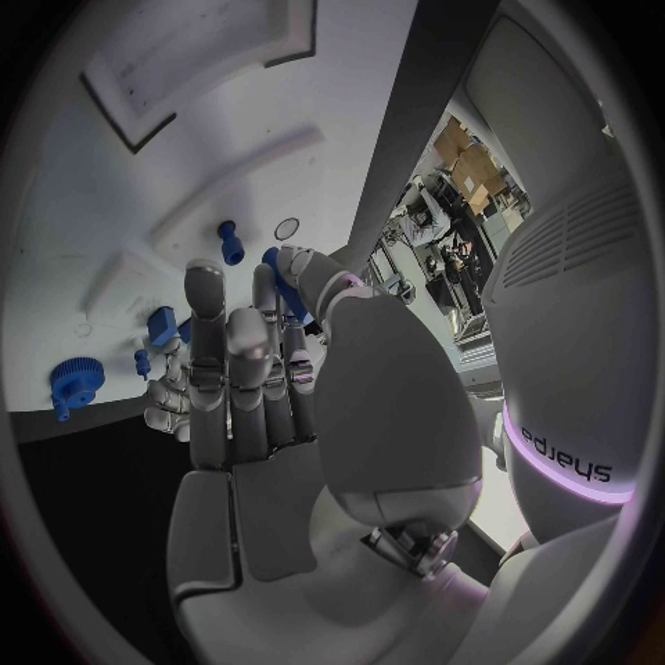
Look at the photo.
Q: Is the blue peg at (232, 244) nearer the camera than the spot at (344, 218) is? Answer in JSON.
A: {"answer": true}
Q: i need the depth for the spot at (363, 233)
(in m) Answer in JSON.
A: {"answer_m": 0.260}
Q: I wonder if the spot at (205, 219) is further away from the camera than the spot at (183, 324). Answer in JSON.
A: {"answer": false}
Q: Who's farther from the camera here, the spot at (413, 205) or the spot at (297, 155)? Answer in JSON.
A: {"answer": "spot at (413, 205)"}
Q: How far is the blue peg at (232, 244) away from the spot at (413, 205)? (in m) Answer in JSON.
A: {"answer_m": 2.570}
Q: depth of the spot at (171, 362)
(in m) Answer in JSON.
A: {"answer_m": 0.133}
Q: Judging from the image, how far is the spot at (297, 155) from the spot at (171, 362)? (in m) Answer in JSON.
A: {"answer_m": 0.168}
